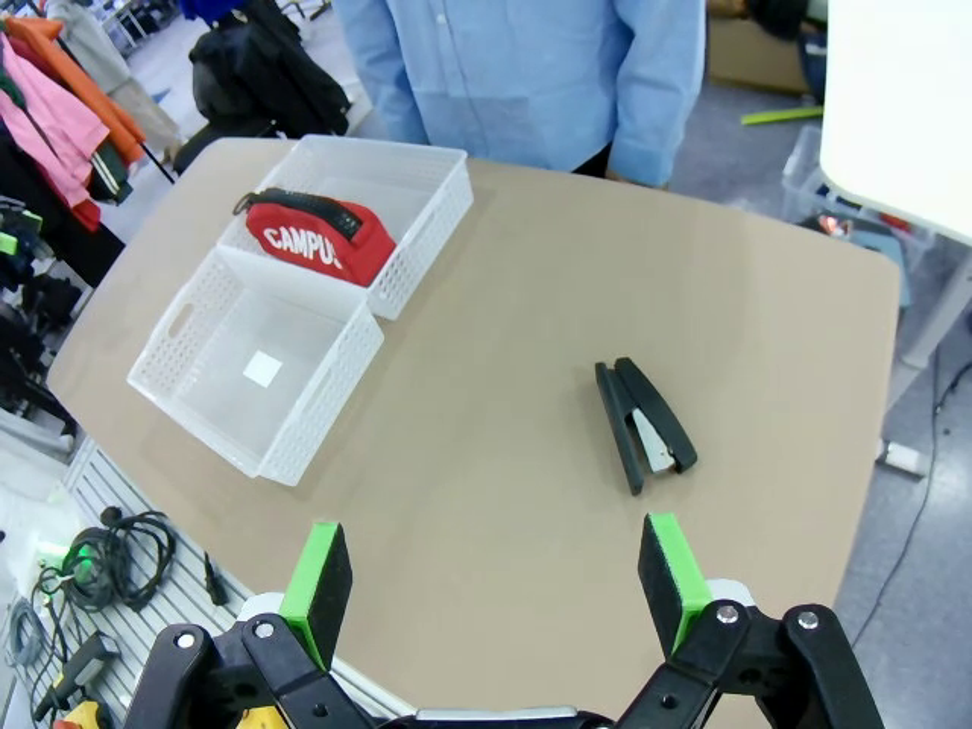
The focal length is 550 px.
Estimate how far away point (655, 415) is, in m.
0.454
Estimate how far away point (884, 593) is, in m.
1.044
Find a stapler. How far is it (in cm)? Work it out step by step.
Position in the image: (635, 409)
Opposite edges: (612, 430), (671, 412)
Size in the image = sqrt((671 - 612)**2 + (430 - 412)**2) = 62 px
True size ~ 5.4 cm
Distance from the camera = focal length * true size / size in the image = 550 * 5.4 / 62 = 47.9 cm
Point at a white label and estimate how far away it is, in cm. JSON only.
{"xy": [261, 371], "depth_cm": 63.4}
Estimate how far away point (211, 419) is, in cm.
62.4
